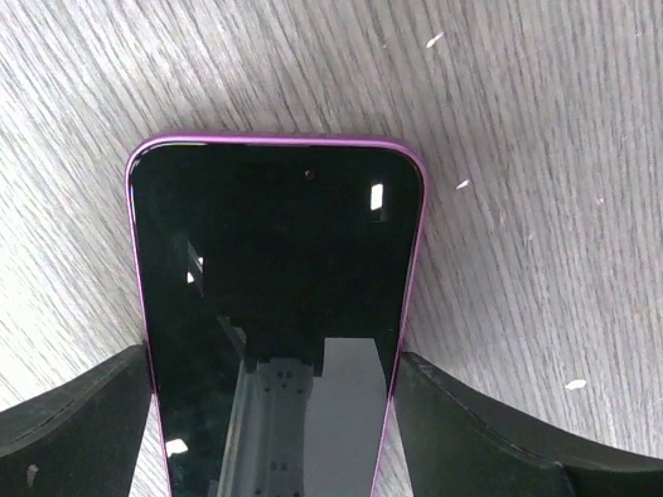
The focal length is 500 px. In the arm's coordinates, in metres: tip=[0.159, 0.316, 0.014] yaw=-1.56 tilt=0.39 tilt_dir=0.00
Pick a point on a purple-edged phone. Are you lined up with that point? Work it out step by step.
Purple-edged phone: pixel (270, 313)
Where the gripper would land: (270, 359)
Gap right in the picture ≈ 0.000 m
Gap up in the picture ≈ 0.020 m
Picture right, in the arm's axes = (cos(yaw), sin(yaw)) = (cos(-1.56), sin(-1.56)) = (0.011, -1.000)
Picture up, in the arm's axes = (-sin(yaw), cos(yaw)) = (1.000, 0.011)
Move = gap right × picture right + gap up × picture up = 0.000 × (0.011, -1.000) + 0.020 × (1.000, 0.011) = (0.020, 0.000) m
Target = tip + move = (0.159, 0.316) + (0.020, 0.000) = (0.179, 0.316) m
Length of the move = √(0.020² + 0.000²) = 0.02000 m
Lined up (within 0.02 m)? 0.02000 ≥ 0.02, so no
